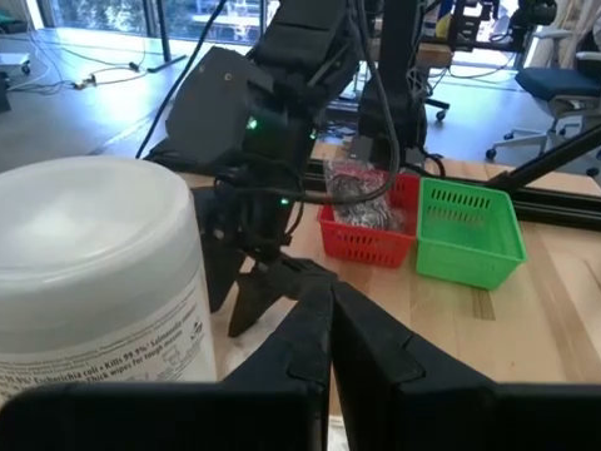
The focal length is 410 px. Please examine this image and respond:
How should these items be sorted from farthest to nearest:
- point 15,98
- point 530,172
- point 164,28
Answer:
point 164,28 → point 15,98 → point 530,172

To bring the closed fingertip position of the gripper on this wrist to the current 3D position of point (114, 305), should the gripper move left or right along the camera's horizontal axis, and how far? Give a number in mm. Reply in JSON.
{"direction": "left", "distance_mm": 77}

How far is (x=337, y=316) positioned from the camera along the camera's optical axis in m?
0.086

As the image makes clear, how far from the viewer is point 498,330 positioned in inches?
16.00

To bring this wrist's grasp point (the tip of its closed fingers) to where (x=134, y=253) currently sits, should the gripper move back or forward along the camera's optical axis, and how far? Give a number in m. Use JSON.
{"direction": "forward", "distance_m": 0.038}

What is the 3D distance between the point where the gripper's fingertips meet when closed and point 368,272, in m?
0.371

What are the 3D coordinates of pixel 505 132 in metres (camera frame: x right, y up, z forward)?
(1.530, 0.697, 3.033)

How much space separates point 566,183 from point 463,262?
1.228 feet

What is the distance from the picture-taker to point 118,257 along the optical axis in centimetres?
14.4

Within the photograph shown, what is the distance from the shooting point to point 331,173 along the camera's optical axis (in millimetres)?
507

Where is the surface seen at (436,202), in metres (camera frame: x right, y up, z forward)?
(0.186, 0.032, 0.557)

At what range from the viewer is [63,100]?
348.7cm

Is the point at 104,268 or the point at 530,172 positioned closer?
the point at 104,268

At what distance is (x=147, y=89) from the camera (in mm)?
3812

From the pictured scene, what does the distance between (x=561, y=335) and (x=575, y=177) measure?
0.413m

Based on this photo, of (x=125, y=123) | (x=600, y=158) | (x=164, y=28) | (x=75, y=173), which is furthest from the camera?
(x=164, y=28)

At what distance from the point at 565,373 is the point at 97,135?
10.303 feet

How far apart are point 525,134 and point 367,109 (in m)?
2.874

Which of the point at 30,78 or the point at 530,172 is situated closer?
the point at 530,172

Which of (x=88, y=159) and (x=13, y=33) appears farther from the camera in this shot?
(x=13, y=33)

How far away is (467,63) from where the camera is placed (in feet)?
12.931

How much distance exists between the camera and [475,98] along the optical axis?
12.154ft

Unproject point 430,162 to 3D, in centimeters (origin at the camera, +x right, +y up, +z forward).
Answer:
(22.7, 11.1, 71.2)

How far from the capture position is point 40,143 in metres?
2.749

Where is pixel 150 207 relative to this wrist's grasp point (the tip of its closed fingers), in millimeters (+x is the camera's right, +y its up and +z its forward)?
(-72, 28, 61)

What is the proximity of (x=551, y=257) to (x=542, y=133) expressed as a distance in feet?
9.119

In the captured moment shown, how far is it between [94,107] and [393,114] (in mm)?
3499
